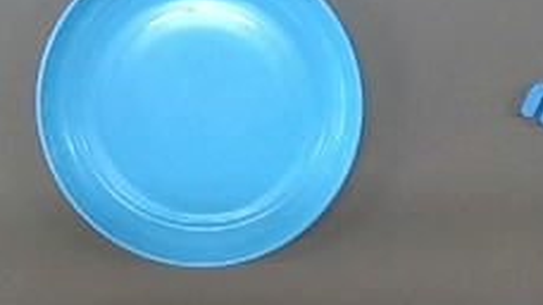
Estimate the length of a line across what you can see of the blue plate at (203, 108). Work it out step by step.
Real size: about 19.7 cm
Edges: (36, 106), (363, 106)
Apparent size = 363 - 36 = 327 px
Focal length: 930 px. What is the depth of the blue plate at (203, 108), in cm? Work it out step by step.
Distance from the camera = focal length * real size / apparent size = 930 * 19.7 / 327 = 56.0 cm
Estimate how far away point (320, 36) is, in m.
0.56
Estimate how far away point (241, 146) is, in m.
0.58
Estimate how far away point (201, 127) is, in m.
0.58
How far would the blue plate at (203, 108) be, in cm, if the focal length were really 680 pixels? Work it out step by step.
Distance from the camera = focal length * real size / apparent size = 680 * 19.7 / 327 = 41.0 cm
